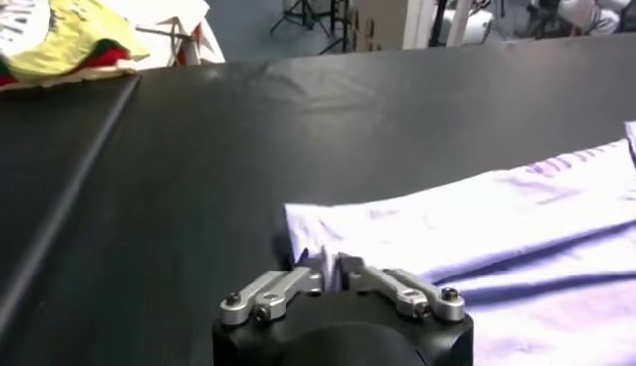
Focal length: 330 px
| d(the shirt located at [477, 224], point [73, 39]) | 618 mm |
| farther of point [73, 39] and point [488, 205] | point [73, 39] |
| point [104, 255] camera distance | 277 mm |
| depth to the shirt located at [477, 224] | 279 mm |
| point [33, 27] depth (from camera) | 492 mm |
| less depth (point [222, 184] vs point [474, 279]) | point [474, 279] |
